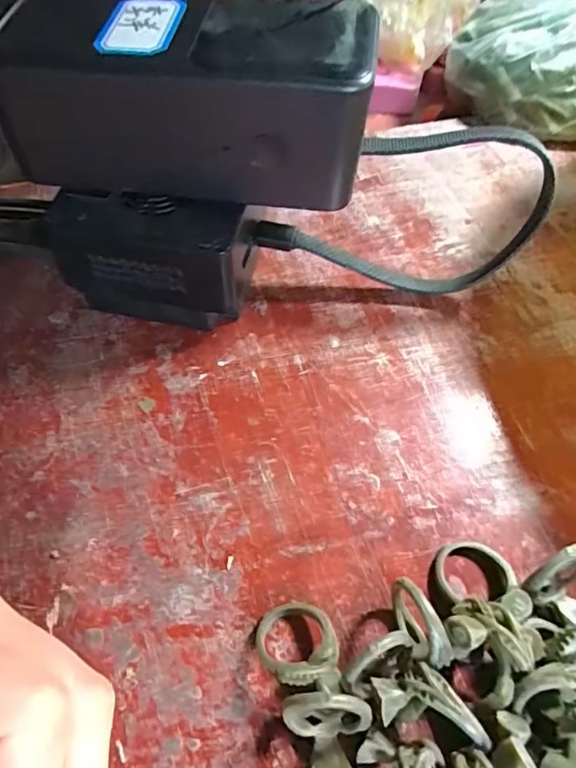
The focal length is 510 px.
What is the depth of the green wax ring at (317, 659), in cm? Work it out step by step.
Opposite edges: (298, 602), (298, 687)
True size ≈ 2.5 cm
Size in the image = 687 - 602 = 85 px
Depth = focal length · true size / size in the image = 510 · 2.5 / 85 = 15.0 cm
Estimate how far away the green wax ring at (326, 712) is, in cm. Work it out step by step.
Opposite edges: (281, 714), (372, 714)
True size ≈ 2.4 cm
Size in the image = 372 - 281 = 91 px
Depth = focal length · true size / size in the image = 510 · 2.4 / 91 = 13.5 cm
